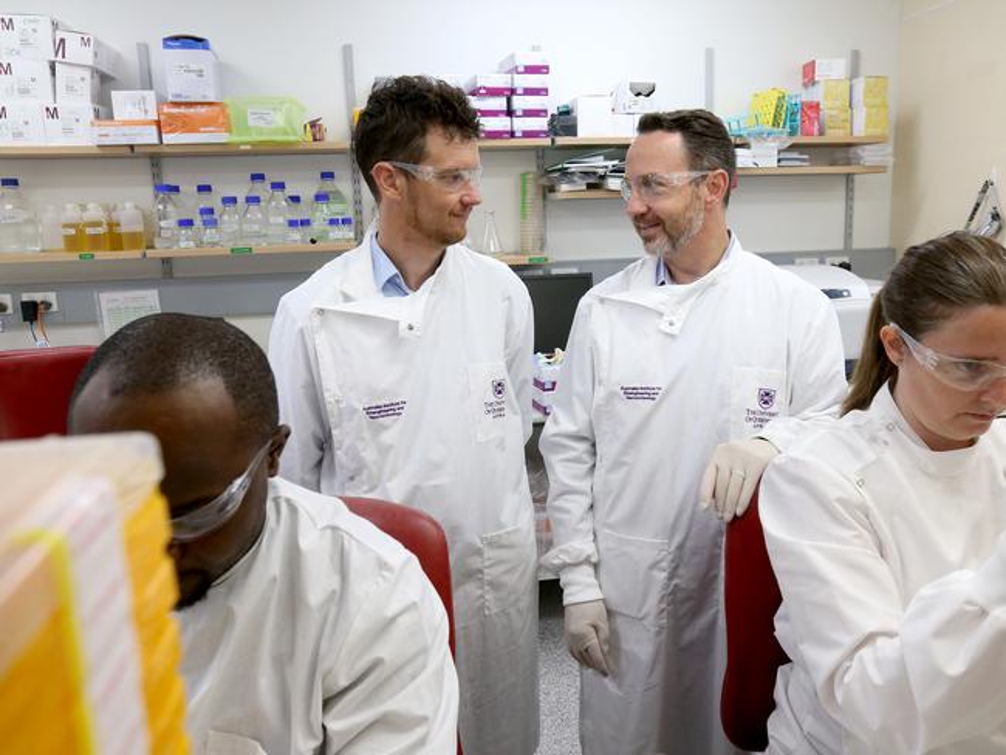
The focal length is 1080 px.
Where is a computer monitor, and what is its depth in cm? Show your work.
Position in the image: (554, 305)
Edge pixels: (542, 351), (565, 273)
Span in the image = √((565 − 542)² + (351 − 273)²) = 81 px
Real span ≈ 22.2 cm
Depth = focal length × real span ÷ span in the image = 1080 × 22.2 ÷ 81 = 296.0 cm
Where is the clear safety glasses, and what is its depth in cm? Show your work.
Position in the image: (217, 506)
Edge pixels: (175, 542), (271, 446)
Span in the image = √((271 − 175)² + (542 − 446)²) = 136 px
Real span ≈ 16.0 cm
Depth = focal length × real span ÷ span in the image = 1080 × 16.0 ÷ 136 = 127.1 cm
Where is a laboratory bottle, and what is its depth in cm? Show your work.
Position in the image: (164, 217)
Edge pixels: (164, 184), (166, 248)
Span in the image = √((166 − 164)² + (248 − 184)²) = 64 px
Real span ≈ 17.0 cm
Depth = focal length × real span ÷ span in the image = 1080 × 17.0 ÷ 64 = 286.9 cm
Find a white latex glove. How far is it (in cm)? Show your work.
Position in the image: (734, 475)
Edge pixels: (712, 508), (760, 438)
Span in the image = √((760 − 712)² + (508 − 438)²) = 85 px
Real span ≈ 13.3 cm
Depth = focal length × real span ÷ span in the image = 1080 × 13.3 ÷ 85 = 169.0 cm
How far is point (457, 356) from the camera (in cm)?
191.9
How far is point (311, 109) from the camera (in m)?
2.98
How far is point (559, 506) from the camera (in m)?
1.97
